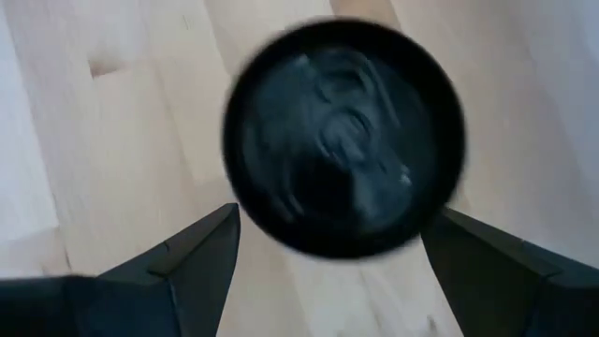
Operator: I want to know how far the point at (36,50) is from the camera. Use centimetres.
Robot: Roughly 22.2 centimetres
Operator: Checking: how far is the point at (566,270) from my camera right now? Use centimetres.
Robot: Roughly 6.2 centimetres
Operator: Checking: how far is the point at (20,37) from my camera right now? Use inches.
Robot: Roughly 8.8 inches
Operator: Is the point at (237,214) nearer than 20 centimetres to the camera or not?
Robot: Yes
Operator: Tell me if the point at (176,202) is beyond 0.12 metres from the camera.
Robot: Yes
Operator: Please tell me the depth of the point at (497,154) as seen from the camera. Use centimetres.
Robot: Roughly 22.8 centimetres
